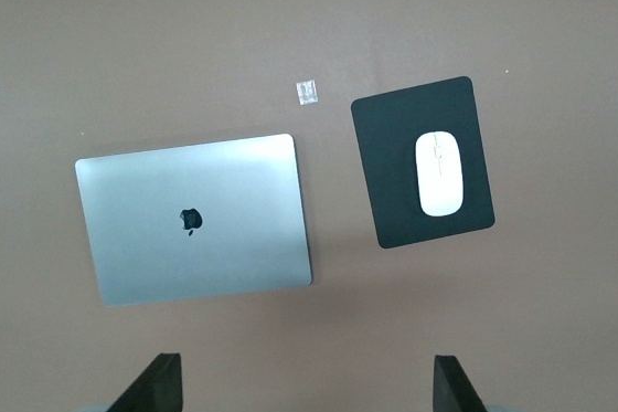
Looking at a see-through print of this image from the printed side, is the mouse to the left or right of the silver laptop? Right
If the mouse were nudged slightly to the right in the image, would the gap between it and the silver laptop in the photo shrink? No
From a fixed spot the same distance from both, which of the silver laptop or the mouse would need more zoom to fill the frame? The mouse
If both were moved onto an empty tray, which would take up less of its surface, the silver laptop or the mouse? The mouse
